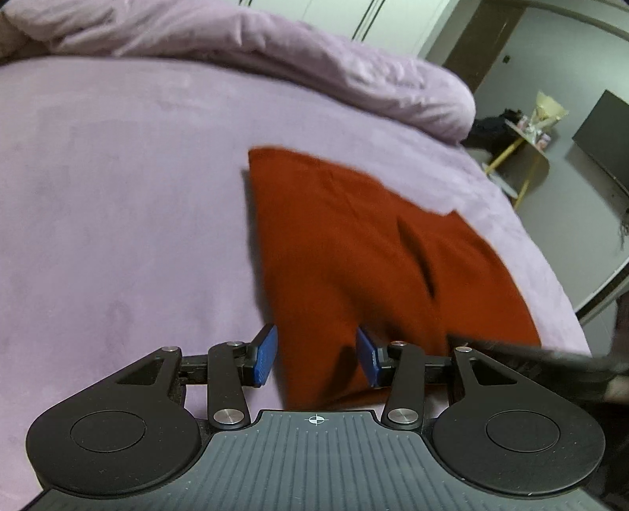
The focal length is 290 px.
Depth comparison between the spot at pixel (517, 218) and the spot at pixel (534, 183): which is farther?
=> The spot at pixel (534, 183).
From this vantage point, how far off is the spot at pixel (393, 170) in inches?
=> 18.9 in.
i need the depth for the spot at pixel (558, 149)
Measure in inches.
=> 60.4 in.
